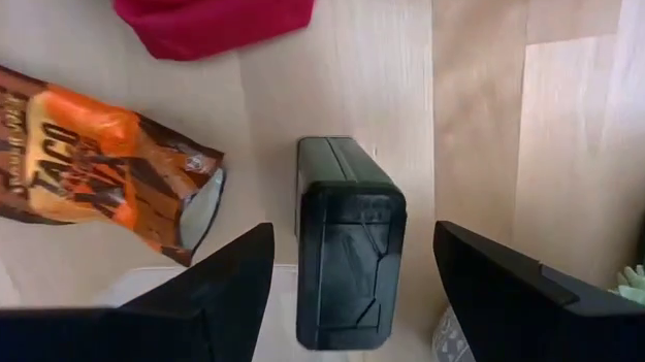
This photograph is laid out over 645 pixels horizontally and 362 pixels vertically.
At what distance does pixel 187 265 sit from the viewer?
16.2cm

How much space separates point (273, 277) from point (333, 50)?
0.415 ft

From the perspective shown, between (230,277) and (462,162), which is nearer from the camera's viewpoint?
(230,277)

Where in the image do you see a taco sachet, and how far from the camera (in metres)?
[91, 165], 0.149 metres

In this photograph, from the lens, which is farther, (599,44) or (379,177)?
(599,44)

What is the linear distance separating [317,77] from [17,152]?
0.476 ft

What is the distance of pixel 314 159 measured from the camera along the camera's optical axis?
12.4 centimetres

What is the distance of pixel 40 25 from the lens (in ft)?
0.472

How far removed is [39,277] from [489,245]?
0.222 metres

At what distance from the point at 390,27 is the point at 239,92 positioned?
0.254 feet

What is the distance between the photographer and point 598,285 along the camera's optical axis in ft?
0.689

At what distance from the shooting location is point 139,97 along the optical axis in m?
0.156

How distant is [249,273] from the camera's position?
0.077 meters

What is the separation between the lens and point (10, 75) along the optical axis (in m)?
0.142

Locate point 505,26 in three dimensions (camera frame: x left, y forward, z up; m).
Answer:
(-0.088, 0.159, 0.075)

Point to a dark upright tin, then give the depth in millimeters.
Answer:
(344, 237), 97 millimeters

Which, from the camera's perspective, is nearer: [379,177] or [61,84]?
[379,177]

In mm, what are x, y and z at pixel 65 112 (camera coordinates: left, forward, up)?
(114, 146, 30)

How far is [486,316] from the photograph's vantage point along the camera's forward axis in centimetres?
7.9
